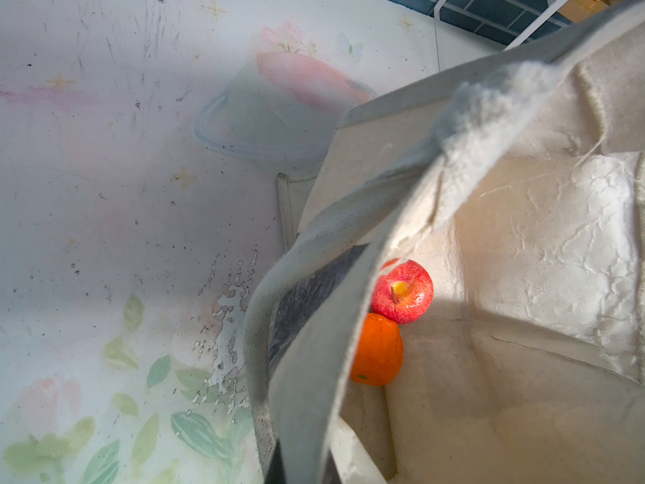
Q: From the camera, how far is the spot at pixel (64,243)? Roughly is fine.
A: around 0.21 m
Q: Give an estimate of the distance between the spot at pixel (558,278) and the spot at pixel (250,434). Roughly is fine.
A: around 0.30 m
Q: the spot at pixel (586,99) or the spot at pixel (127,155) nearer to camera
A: the spot at pixel (586,99)
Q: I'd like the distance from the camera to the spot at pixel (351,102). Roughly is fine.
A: around 0.41 m
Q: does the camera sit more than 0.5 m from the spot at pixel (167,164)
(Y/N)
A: N
